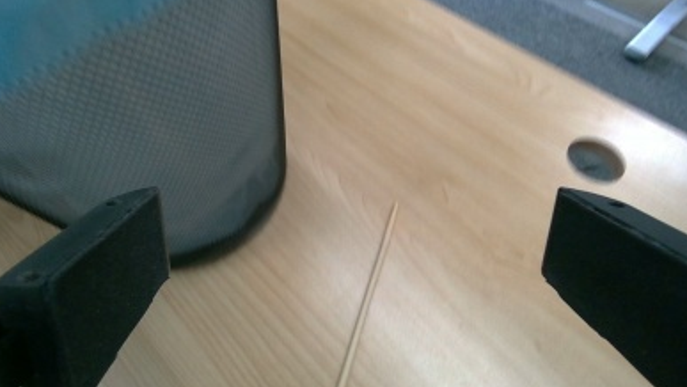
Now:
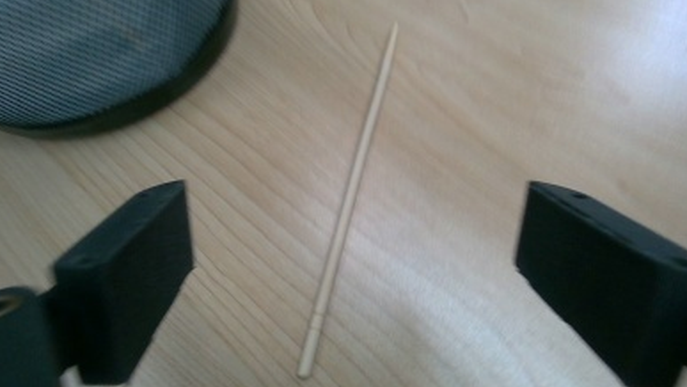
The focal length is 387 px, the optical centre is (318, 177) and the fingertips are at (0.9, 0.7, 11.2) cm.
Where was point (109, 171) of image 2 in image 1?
[192, 298]
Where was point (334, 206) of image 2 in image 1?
[345, 344]
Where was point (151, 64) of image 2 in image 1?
[224, 218]
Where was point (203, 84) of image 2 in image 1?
[259, 235]
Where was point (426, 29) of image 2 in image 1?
[418, 206]
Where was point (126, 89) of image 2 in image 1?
[208, 235]
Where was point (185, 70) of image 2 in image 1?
[247, 225]
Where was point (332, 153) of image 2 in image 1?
[346, 302]
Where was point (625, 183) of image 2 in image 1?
[540, 344]
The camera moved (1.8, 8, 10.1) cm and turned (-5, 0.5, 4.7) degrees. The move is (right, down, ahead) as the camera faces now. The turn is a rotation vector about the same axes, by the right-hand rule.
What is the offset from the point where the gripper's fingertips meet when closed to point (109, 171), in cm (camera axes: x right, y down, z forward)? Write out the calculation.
Match in image 1: (192, 298)
Lens distortion: small
Without the rotation = (192, 298) rotated by (5, -0.5, -4.7) degrees = (200, 272)
Disparity in y = 272 − 171 = 101 px
Pixels from centre = 272 − 177 = 95 px
Depth = (focal length × move down − pixels from centre × move ahead) ÷ disparity = (387 × 8 − 95 × 10.1) ÷ 101 = (3096 − 959.5) ÷ 101 = 2136.5 ÷ 101 = 21.2 cm
Right of the camera ≈ -11.6 cm
Down from the camera ≈ -0.3 cm
From the fingertips = (right, down, depth) − fingertips = (-11.6, -0.3, 21.2) − (0.9, 0.7, 11.2) = (-12.5, -1.0, 10.0) cm
Between the fingers? no
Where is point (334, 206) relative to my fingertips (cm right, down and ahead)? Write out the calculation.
Match in image 1: (345, 344)
Lens distortion: small
Without the rotation = (345, 344) rotated by (5, -0.5, -4.7) degrees = (353, 303)
Disparity in y = 303 − 206 = 97 px
Pixels from centre = 303 − 177 = 126 px
Depth = (focal length × move down − pixels from centre × move ahead) ÷ disparity = (387 × 8 − 126 × 10.1) ÷ 97 = (3096 − 1272.6) ÷ 97 = 1823.4 ÷ 97 = 18.8 cm
Right of the camera = (x − centre x) × depth ÷ focal length = (334 − 318) × 18.8 ÷ 387 = 0.8 cm
Down from the camera = (y − centre y) × depth ÷ focal length = (206 − 177) × 18.8 ÷ 387 = 1.4 cm
From the fingertips = (right, down, depth) − fingertips = (0.8, 1.4, 18.8) − (0.9, 0.7, 11.2) = (-0.1, 0.7, 7.6) cm
Between the fingers? no
